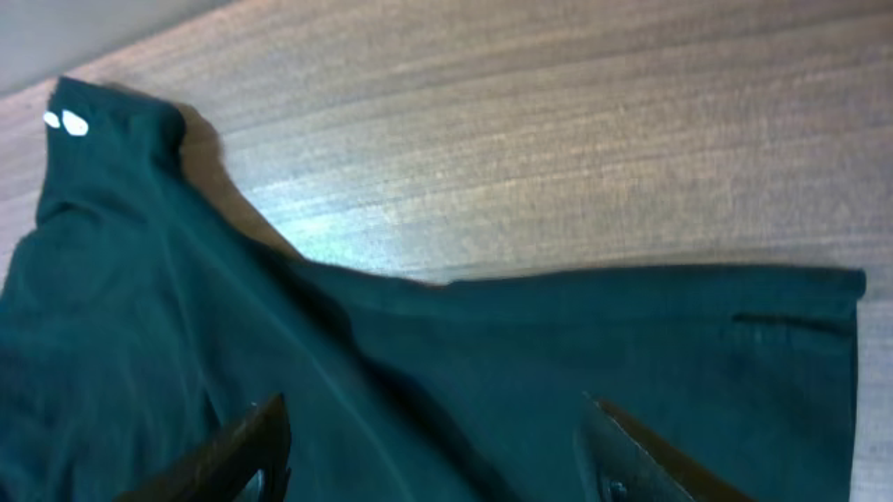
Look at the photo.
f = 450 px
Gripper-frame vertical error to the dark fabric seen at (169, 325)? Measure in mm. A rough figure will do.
104 mm down
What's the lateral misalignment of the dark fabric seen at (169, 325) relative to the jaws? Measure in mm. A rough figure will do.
188 mm left
